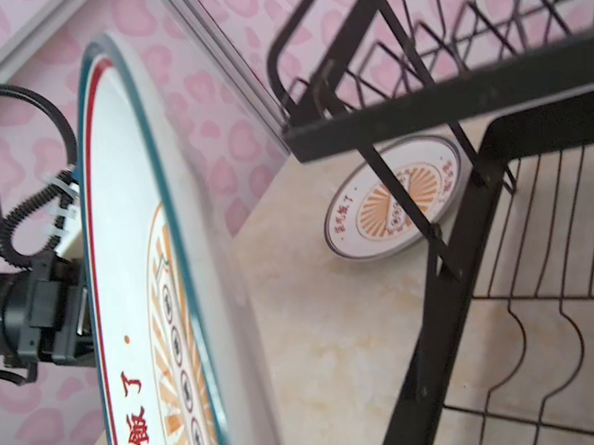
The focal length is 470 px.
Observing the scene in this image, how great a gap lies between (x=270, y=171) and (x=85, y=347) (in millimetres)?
652

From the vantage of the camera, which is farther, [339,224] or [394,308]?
[339,224]

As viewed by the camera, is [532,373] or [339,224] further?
[339,224]

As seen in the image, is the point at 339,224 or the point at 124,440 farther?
the point at 339,224

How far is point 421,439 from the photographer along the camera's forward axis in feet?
1.056

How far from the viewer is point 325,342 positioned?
1.621ft

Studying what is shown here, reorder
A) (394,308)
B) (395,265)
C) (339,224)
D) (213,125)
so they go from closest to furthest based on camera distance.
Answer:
(394,308), (395,265), (339,224), (213,125)

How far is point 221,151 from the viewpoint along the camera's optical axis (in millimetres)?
852

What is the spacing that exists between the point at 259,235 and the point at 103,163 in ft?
1.832

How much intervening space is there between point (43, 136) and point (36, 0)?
0.176m

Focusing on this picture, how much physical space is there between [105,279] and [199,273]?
0.158 m

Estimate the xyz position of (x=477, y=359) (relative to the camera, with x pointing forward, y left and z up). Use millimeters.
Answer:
(372, -143, -104)

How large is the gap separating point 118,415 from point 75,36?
64.3cm

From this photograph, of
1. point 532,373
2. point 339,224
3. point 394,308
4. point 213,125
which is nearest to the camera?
point 532,373

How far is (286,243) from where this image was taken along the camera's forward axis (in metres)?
0.669

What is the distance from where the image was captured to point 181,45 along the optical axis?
0.796m

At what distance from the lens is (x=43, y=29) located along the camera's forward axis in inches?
25.47

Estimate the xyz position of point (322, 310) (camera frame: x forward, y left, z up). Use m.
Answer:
(0.528, -0.029, -0.095)

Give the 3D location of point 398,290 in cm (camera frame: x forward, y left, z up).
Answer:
(47.6, -10.2, -6.6)

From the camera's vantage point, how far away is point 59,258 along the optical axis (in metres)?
0.303

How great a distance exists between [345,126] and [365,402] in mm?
281

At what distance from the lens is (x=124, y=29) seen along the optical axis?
0.740 meters

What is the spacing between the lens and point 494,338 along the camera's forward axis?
1.231ft
